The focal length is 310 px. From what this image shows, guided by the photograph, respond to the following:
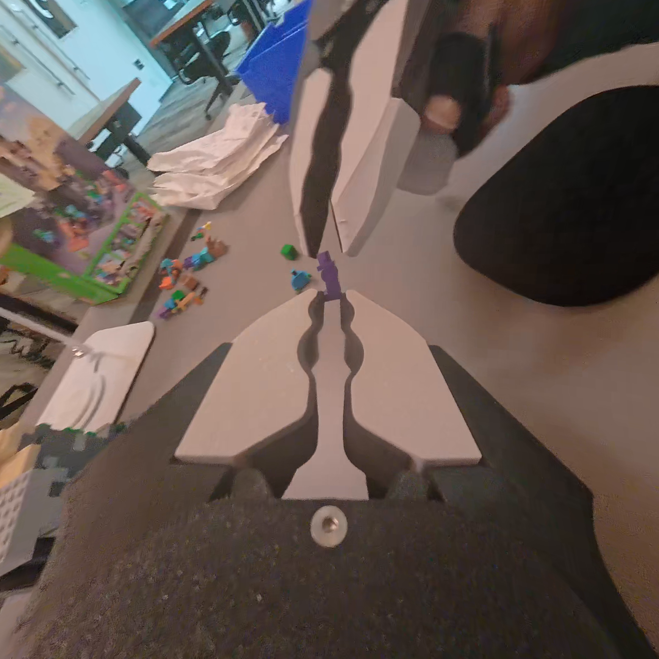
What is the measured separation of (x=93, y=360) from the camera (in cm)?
41.6

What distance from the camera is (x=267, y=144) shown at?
49.5 centimetres

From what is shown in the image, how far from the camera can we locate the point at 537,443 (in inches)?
2.67

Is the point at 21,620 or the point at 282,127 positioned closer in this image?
the point at 21,620

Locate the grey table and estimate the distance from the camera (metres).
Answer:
(494, 354), 0.194 metres

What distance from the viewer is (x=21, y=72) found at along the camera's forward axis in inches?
137.82

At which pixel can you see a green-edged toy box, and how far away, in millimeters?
(89, 227), 453 millimeters

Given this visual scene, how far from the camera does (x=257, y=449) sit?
6.6 cm

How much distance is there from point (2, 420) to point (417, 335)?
2818 mm

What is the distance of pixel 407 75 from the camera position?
9.7 centimetres

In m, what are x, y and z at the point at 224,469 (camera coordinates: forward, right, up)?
(0.063, -0.021, -0.028)

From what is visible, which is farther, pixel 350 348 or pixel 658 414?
pixel 658 414

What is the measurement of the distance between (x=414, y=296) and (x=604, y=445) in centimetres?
14.1

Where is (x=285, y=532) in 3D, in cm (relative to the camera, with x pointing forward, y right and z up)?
(5.0, -0.7, -3.2)

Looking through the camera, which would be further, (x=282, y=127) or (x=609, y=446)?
(x=282, y=127)

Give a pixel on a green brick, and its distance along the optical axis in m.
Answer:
[289,251], 0.322 m

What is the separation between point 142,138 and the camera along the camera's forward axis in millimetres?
4296

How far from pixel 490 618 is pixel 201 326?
357 millimetres

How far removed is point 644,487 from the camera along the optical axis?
13.9 centimetres

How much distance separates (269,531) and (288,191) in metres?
0.42
